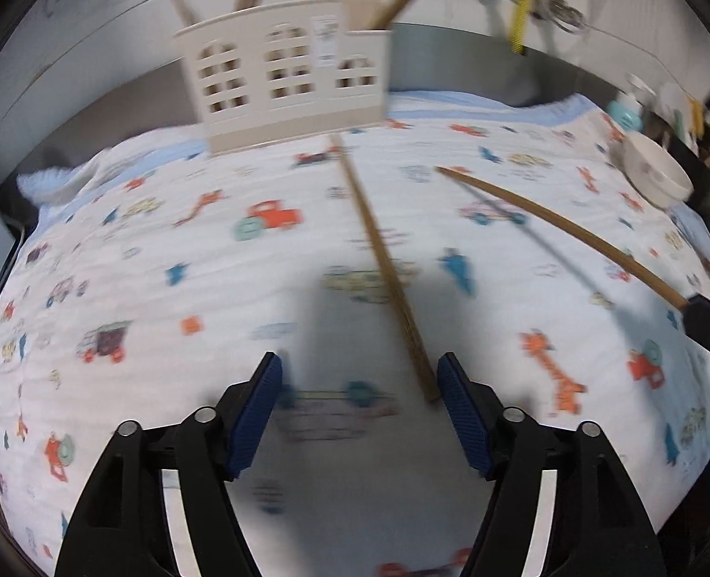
- Looking at this photo, is the spot at <191, 75> or the spot at <560, 351> farther from where the picture was taken?
- The spot at <191, 75>, it's more distant.
- Looking at this photo, is the spot at <237, 320> or the spot at <408, 152> farther from where the picture was taken?
- The spot at <408, 152>, it's more distant.
- Looking at this photo, is the spot at <542, 134> or the spot at <496, 281> farther from where the picture was taken?
- The spot at <542, 134>, it's more distant.
- How much is the distance from the spot at <237, 320> to the spot at <191, 75>?
- Around 22.6 centimetres, point to point.
- Work out how far the spot at <133, 317> is from the camera's viewpoint.
- About 14.0 centimetres from the camera.
